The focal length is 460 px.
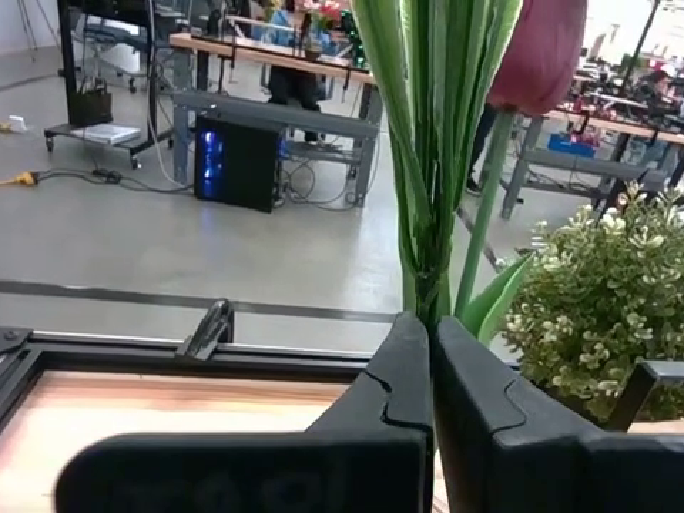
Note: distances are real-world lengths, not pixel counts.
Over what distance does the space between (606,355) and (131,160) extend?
3.097 meters

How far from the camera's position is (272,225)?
2571 mm

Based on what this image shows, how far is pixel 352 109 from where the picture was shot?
10.269 ft

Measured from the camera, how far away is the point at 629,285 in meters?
0.267

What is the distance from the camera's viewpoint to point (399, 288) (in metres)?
2.195

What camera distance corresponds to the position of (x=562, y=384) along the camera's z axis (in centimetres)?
26.8

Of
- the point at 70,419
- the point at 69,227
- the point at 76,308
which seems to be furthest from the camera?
the point at 69,227

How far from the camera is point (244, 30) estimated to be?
274.4 cm

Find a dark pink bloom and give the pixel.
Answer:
(537,52)

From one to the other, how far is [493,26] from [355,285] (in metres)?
2.079

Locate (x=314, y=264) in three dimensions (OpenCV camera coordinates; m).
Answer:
(-0.128, 0.039, 2.278)

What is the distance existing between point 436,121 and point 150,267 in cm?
210.3

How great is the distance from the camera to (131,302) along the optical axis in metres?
1.804

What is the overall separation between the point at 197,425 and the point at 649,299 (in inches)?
12.59

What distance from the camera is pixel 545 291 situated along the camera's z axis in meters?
0.298

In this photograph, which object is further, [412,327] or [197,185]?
[197,185]

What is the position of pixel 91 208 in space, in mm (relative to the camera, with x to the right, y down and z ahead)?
(-1222, -235, 2406)

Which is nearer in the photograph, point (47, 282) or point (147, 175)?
point (47, 282)
